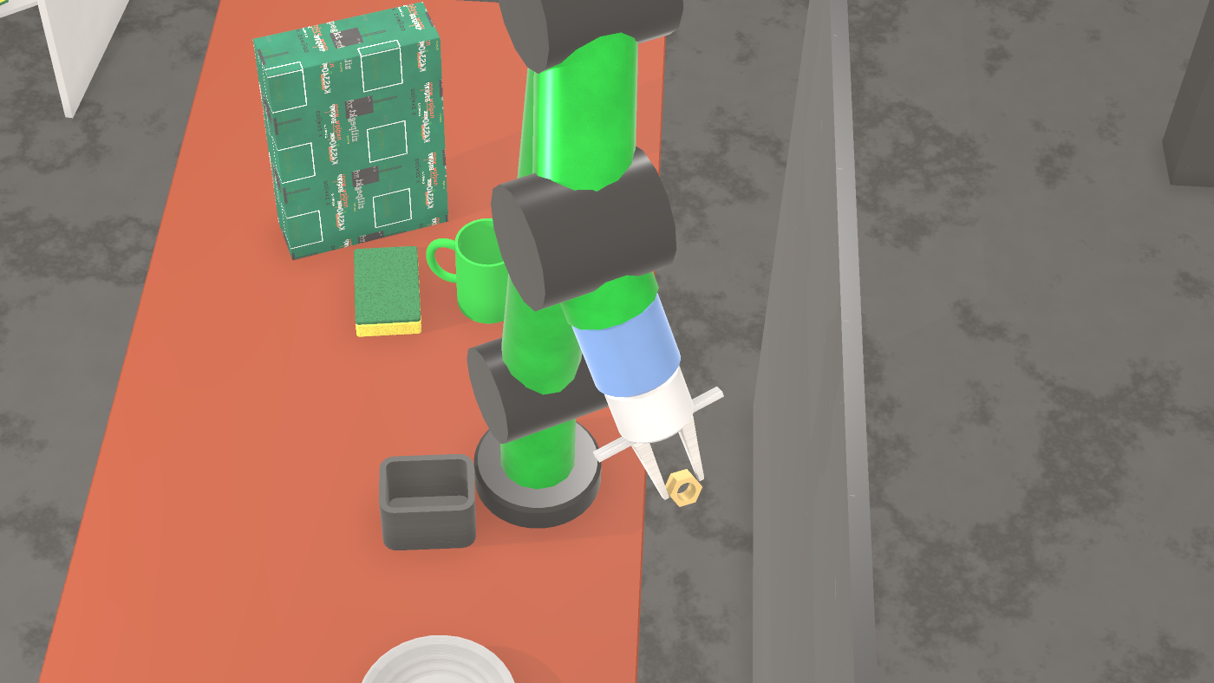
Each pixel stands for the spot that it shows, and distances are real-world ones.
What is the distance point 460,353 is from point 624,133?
754 mm

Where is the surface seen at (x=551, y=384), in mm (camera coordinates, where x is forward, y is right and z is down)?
(1903, -53, 41)

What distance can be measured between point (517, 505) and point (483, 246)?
1.132 ft

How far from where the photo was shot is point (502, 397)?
1901 mm

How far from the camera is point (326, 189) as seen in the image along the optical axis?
2.22 meters

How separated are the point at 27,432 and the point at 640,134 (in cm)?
125.3

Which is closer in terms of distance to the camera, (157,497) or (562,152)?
(562,152)

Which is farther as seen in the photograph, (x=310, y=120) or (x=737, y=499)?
(x=737, y=499)

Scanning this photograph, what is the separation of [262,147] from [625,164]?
1007 mm

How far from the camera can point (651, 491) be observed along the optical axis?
3.10 meters

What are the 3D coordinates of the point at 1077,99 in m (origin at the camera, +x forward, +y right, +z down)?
(3.709, 0.877, -0.452)

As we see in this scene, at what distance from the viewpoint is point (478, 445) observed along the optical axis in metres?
2.08

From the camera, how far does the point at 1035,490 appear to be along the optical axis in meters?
3.12

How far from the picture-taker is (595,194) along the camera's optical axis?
1.48 m

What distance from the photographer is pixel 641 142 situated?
7.947ft

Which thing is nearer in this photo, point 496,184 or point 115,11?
point 496,184

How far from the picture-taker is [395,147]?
2207mm
